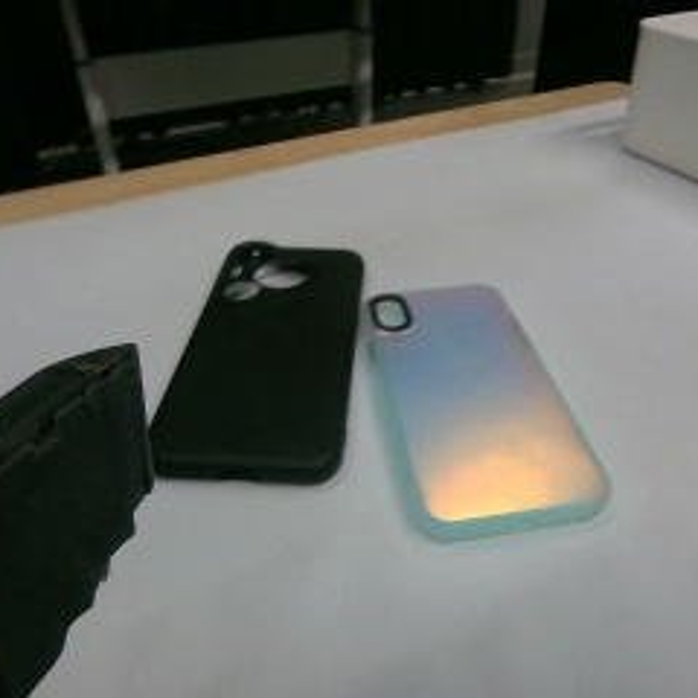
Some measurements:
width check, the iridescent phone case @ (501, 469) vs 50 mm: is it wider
yes
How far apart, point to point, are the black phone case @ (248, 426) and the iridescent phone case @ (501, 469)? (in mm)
approximately 100 mm
